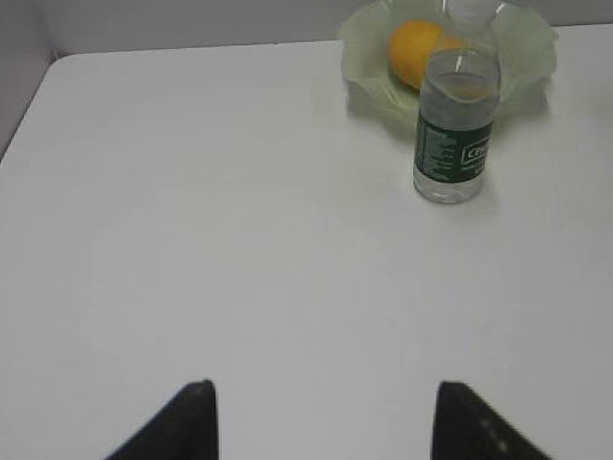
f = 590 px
Query: If we only count the gripper's forward direction, how far is the bottle at [462, 77] from the fingertips in millimeters?
Result: 343 mm
Query: sideways offset the bottle at [462, 77] vs gripper
Use millimeters.
Result: 105 mm right
Query: How should the TCP move vertically in its camera image, up or down, to point straight at the bottle at [462, 77]?
Result: up
